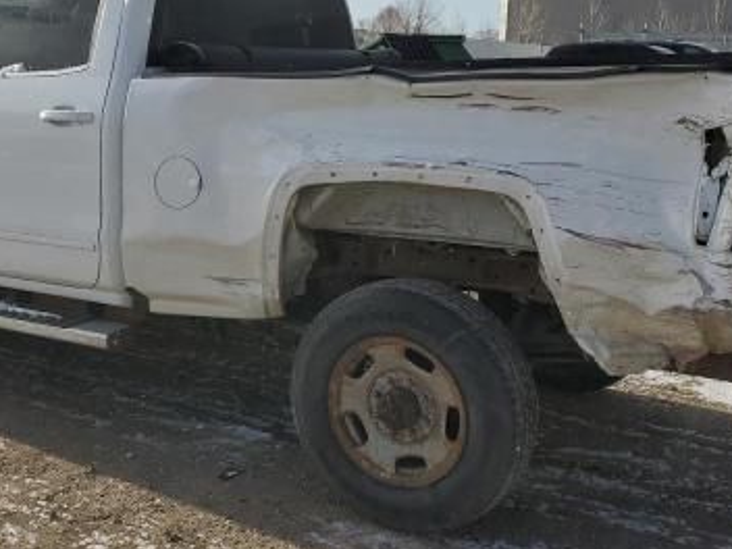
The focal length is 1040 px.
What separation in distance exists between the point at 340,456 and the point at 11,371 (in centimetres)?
224

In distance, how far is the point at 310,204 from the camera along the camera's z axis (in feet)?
12.3

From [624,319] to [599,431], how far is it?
4.95ft

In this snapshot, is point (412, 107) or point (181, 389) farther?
point (181, 389)

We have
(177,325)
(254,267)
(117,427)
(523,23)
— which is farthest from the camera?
(523,23)

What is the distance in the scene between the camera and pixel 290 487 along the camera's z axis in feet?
13.2

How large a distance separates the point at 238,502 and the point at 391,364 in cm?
81

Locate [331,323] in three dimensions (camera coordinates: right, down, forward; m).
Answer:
(-0.12, 0.17, 3.66)

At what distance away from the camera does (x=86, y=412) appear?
15.4ft

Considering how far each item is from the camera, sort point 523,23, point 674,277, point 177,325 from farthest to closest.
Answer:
point 523,23, point 177,325, point 674,277

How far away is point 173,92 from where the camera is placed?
3.83 meters

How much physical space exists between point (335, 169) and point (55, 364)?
2.45 metres

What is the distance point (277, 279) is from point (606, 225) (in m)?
1.22

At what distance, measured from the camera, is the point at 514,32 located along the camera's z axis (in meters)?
54.5

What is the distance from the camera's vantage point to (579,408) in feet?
16.4

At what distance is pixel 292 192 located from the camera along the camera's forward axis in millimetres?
3643

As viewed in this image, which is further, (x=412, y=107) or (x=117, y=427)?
(x=117, y=427)

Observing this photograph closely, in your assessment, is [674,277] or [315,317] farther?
[315,317]

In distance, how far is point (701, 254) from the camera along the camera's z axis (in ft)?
10.3

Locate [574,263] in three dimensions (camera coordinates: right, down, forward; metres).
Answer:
(0.64, -0.04, 3.30)

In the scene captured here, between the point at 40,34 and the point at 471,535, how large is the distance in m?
2.72

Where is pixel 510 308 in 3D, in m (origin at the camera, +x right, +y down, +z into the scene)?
(0.59, 0.14, 4.40)

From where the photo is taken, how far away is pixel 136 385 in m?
5.06
